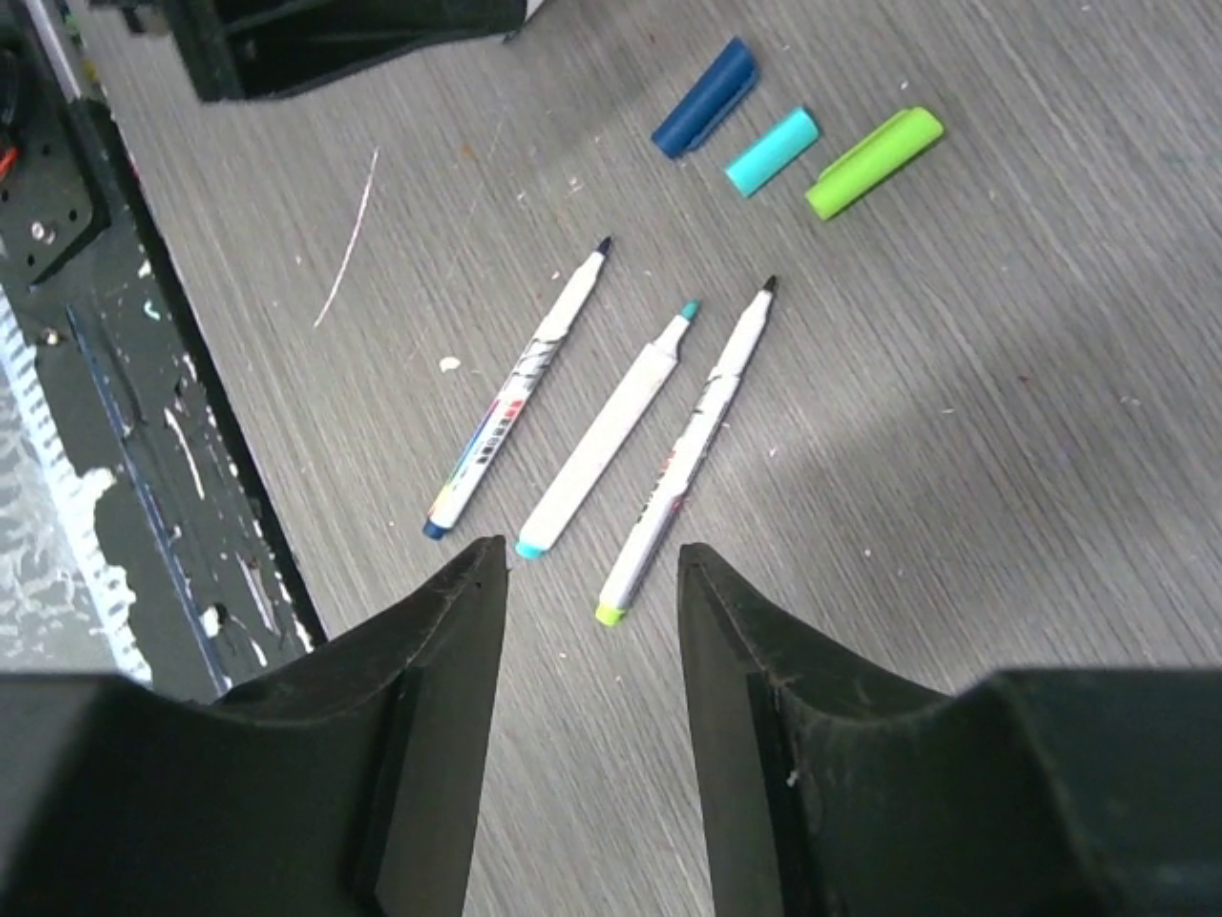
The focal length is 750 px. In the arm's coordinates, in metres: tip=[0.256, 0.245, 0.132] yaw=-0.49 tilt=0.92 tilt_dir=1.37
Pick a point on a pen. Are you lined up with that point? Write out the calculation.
Pen: pixel (680, 467)
Where the gripper would land if it went straight down: (718, 516)
Error right in the picture ~ -0.012 m
Error up in the picture ~ 0.018 m
Picture right, in the arm's axes = (cos(yaw), sin(yaw)) = (cos(-0.49), sin(-0.49)) = (0.882, -0.471)
Picture up, in the arm's axes = (-sin(yaw), cos(yaw)) = (0.471, 0.882)
Move = error right * picture right + error up * picture up = -0.012 * (0.882, -0.471) + 0.018 * (0.471, 0.882) = (-0.002, 0.022) m
Target = tip + move = (0.256, 0.245) + (-0.002, 0.022) = (0.254, 0.267) m
Length of the move = sqrt((-0.002)**2 + 0.022**2) = 0.022 m
Lined up (within 0.02 m)? 0.022 >= 0.02, so no
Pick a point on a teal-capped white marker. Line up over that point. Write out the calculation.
Teal-capped white marker: pixel (655, 363)
Where the gripper would land if it went straight down: (718, 516)
Error right in the picture ~ -0.019 m
Error up in the picture ~ 0.053 m
Picture right, in the arm's axes = (cos(yaw), sin(yaw)) = (cos(-0.49), sin(-0.49)) = (0.882, -0.471)
Picture up, in the arm's axes = (-sin(yaw), cos(yaw)) = (0.471, 0.882)
Move = error right * picture right + error up * picture up = -0.019 * (0.882, -0.471) + 0.053 * (0.471, 0.882) = (0.008, 0.056) m
Target = tip + move = (0.256, 0.245) + (0.008, 0.056) = (0.264, 0.301) m
Length of the move = sqrt(0.008**2 + 0.056**2) = 0.057 m
Lined up before the move (within 0.02 m)? 0.057 >= 0.02, so no
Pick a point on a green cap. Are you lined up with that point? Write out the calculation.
Green cap: pixel (905, 134)
Where the gripper would land if it went straight down: (718, 516)
Error right in the picture ~ 0.061 m
Error up in the picture ~ 0.117 m
Picture right, in the arm's axes = (cos(yaw), sin(yaw)) = (cos(-0.49), sin(-0.49)) = (0.882, -0.471)
Picture up, in the arm's axes = (-sin(yaw), cos(yaw)) = (0.471, 0.882)
Move = error right * picture right + error up * picture up = 0.061 * (0.882, -0.471) + 0.117 * (0.471, 0.882) = (0.109, 0.074) m
Target = tip + move = (0.256, 0.245) + (0.109, 0.074) = (0.365, 0.319) m
Length of the move = sqrt(0.109**2 + 0.074**2) = 0.132 m
Lined up (within 0.02 m)? 0.132 >= 0.02, so no
